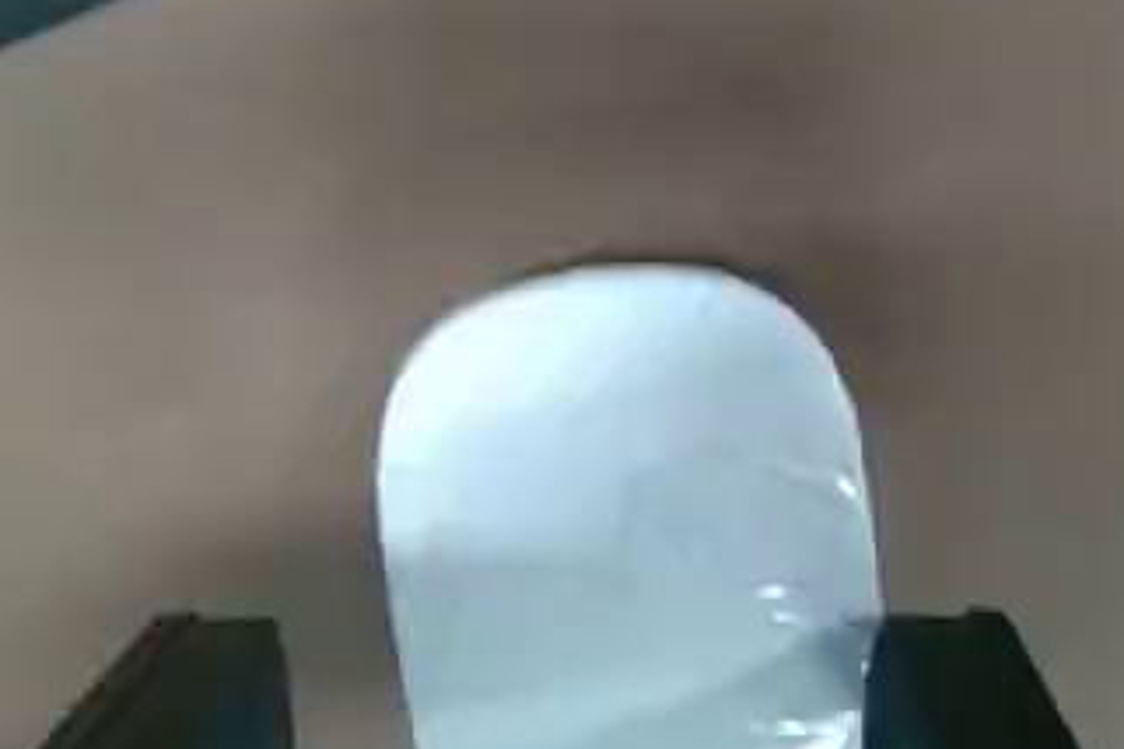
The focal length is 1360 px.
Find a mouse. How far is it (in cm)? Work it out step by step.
Position in the image: (621, 470)
Edge pixels: (399, 664), (882, 603)
Size in pixels = √((882 - 399)² + (664 - 603)²) = 487 px
Actual size ≈ 5.9 cm
Depth = focal length × actual size / size in pixels = 1360 × 5.9 / 487 = 16.5 cm
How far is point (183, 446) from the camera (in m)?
0.175
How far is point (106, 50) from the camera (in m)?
0.158
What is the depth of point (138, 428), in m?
0.174
